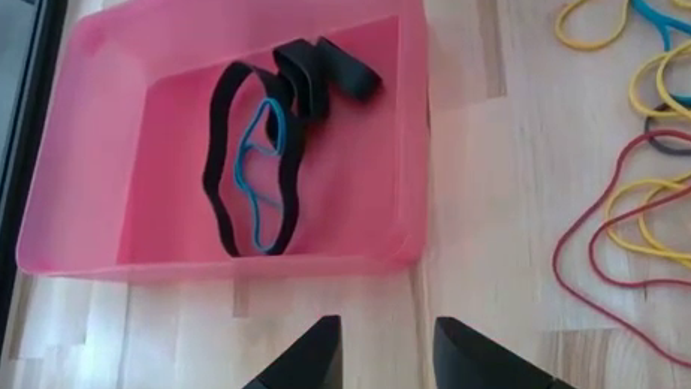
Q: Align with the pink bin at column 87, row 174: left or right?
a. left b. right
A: a.
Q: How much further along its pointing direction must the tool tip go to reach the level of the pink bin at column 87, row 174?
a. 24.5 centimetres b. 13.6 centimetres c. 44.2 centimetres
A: a.
